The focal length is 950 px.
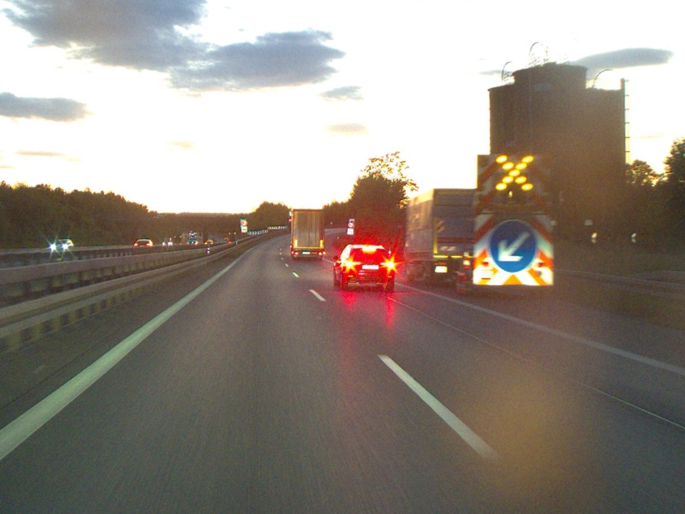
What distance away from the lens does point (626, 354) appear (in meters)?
13.7

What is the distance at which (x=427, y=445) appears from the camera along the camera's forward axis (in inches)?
288

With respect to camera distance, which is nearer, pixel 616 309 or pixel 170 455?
pixel 170 455

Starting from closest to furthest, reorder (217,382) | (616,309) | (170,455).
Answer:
(170,455) → (217,382) → (616,309)

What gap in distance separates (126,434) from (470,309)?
15491mm

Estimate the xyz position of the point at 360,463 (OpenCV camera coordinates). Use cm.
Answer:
(13, 136, 665)

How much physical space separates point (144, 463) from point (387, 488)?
174 cm

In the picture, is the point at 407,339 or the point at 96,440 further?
the point at 407,339

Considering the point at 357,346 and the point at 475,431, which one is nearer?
the point at 475,431

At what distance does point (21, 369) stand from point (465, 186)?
1849cm

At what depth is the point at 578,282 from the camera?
29270 mm

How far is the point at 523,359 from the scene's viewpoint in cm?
1301

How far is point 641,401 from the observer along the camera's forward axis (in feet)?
31.6

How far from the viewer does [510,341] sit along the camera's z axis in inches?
601

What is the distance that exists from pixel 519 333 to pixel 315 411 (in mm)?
8477

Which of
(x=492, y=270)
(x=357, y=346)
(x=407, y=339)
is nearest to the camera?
(x=357, y=346)

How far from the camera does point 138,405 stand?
8824 mm

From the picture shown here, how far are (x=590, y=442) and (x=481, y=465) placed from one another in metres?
1.29

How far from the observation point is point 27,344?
45.0 feet

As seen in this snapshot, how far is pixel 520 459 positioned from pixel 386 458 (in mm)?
958

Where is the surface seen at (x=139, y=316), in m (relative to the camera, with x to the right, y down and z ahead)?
(-4.12, 1.16, 19.06)

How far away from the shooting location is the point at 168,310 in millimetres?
20888

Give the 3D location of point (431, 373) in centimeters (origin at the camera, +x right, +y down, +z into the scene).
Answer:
(105, 132, 1144)
